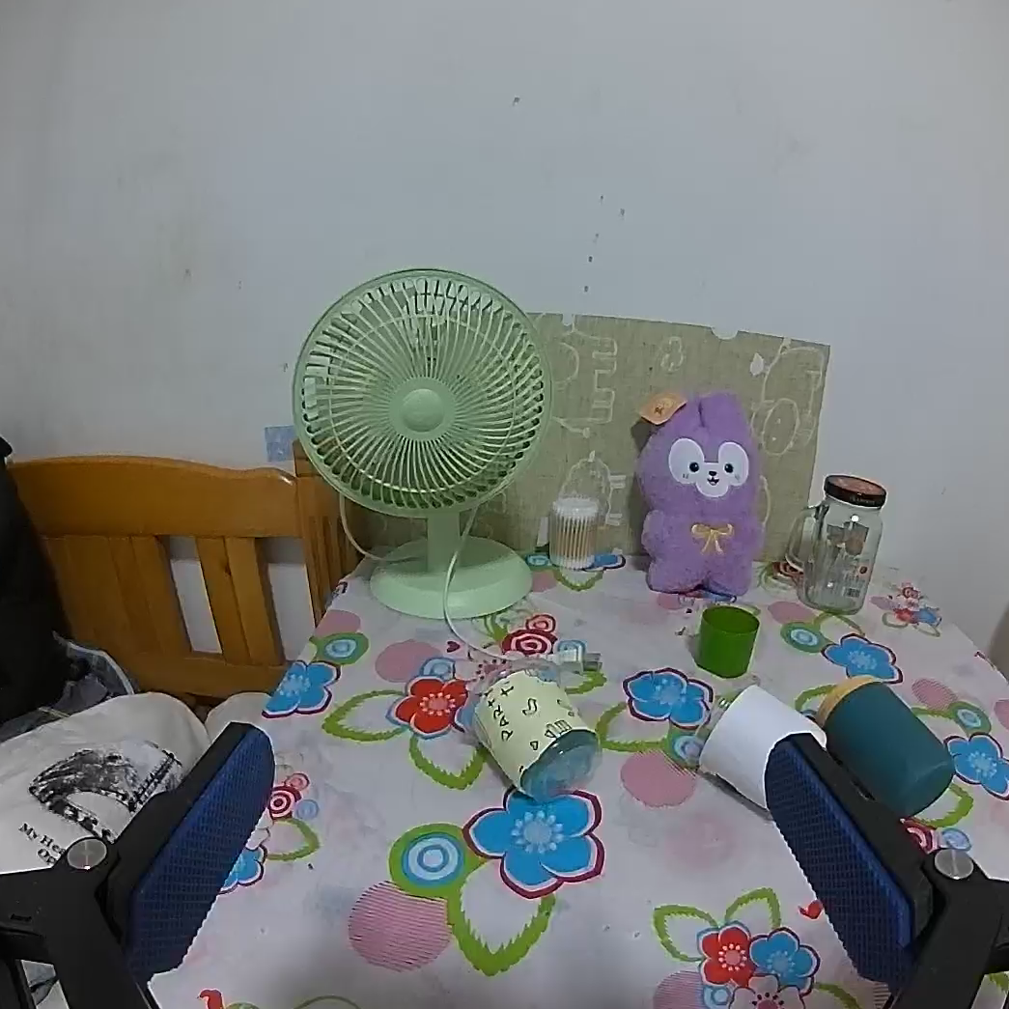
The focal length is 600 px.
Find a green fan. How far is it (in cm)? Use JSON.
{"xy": [421, 378], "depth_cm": 44.5}
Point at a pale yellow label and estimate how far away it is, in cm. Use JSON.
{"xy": [522, 714], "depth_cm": 35.4}
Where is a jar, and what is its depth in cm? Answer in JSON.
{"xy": [839, 531], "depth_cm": 56.3}
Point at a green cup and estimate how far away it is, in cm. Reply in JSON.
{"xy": [727, 635], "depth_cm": 47.2}
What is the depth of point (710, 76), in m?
0.489
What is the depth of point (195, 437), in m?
0.687
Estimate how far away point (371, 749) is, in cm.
40.3
